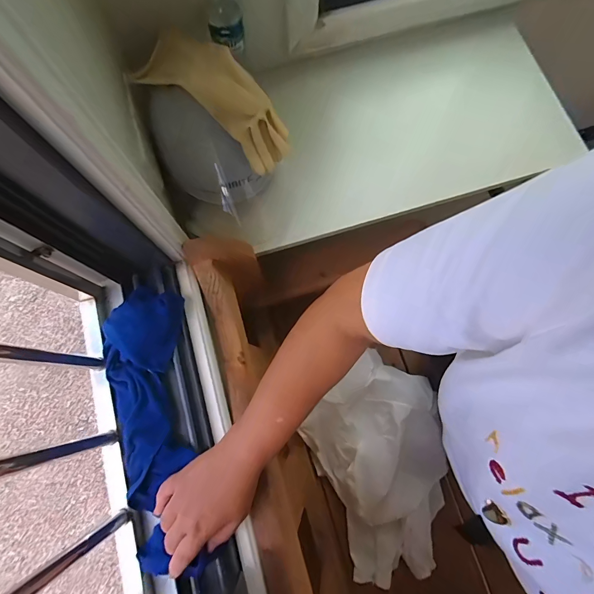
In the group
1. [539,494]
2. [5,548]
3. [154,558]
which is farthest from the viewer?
[5,548]

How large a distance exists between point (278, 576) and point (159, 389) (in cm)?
28.6

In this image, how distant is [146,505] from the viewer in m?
0.448

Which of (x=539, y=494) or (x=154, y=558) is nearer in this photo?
(x=539, y=494)

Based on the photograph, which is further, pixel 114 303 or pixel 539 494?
pixel 114 303

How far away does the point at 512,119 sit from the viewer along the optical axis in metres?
0.786

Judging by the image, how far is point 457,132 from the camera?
2.753 ft

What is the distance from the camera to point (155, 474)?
0.453 metres

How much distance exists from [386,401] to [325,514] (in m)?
0.318

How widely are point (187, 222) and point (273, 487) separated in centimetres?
45.8

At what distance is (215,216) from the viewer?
26.18 inches

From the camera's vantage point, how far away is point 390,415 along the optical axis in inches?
31.17

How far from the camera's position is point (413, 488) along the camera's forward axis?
0.844m

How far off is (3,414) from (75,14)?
1.569 metres

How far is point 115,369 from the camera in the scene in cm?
49.6

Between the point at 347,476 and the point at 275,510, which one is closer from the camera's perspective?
the point at 275,510

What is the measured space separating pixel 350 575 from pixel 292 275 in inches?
27.70

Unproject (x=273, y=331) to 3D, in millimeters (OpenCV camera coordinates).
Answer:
(-60, 86, 883)

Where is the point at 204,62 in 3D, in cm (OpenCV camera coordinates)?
(-13.8, -35.2, 52.4)

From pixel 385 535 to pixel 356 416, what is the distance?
0.954ft

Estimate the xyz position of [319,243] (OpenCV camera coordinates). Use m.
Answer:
(0.044, -0.103, 0.680)

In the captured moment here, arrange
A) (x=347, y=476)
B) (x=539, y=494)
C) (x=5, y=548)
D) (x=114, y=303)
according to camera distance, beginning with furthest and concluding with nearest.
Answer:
(x=5, y=548) > (x=347, y=476) > (x=114, y=303) > (x=539, y=494)

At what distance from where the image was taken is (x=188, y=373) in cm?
49.8
